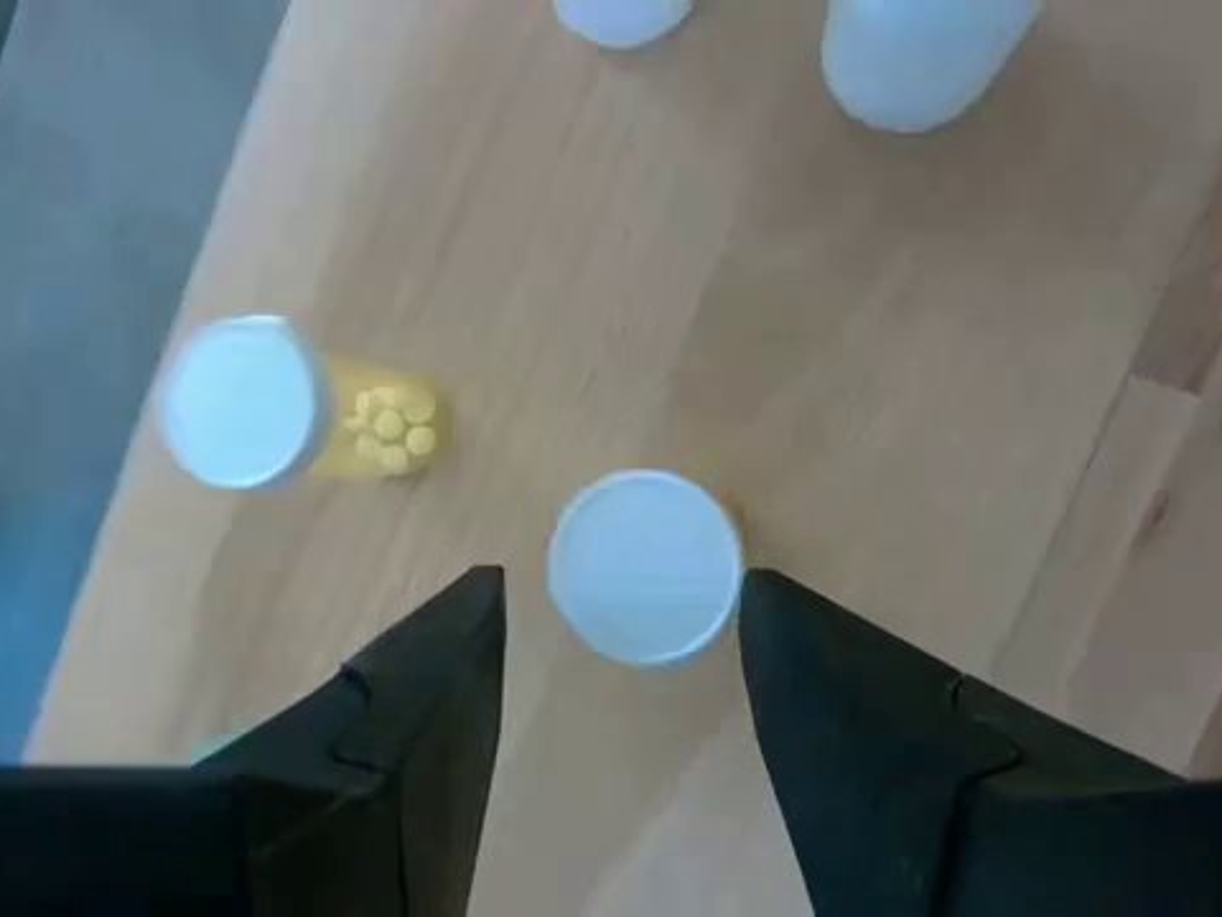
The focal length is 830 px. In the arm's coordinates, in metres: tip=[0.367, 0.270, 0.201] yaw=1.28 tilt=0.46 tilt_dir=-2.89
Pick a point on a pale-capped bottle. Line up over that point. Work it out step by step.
Pale-capped bottle: at (647, 566)
Going straight down, the gripper lands at: (642, 606)
Offset right in the picture ≈ 0.001 m
Offset up in the picture ≈ 0.006 m
Picture right, in the arm's axes = (cos(yaw), sin(yaw)) = (cos(1.28), sin(1.28)) = (0.287, 0.958)
Picture up, in the arm's axes = (-sin(yaw), cos(yaw)) = (-0.958, 0.287)
Move = offset right * picture right + offset up * picture up = 0.001 * (0.287, 0.958) + 0.006 * (-0.958, 0.287) = (-0.005, 0.003) m
Goal = tip + move = (0.367, 0.270) + (-0.005, 0.003) = (0.362, 0.273) m
Distance to move = sqrt((-0.005)^2 + 0.003^2) = 0.006 m
Lined up to begin with (within 0.02 m)? 0.006 < 0.02, so yes
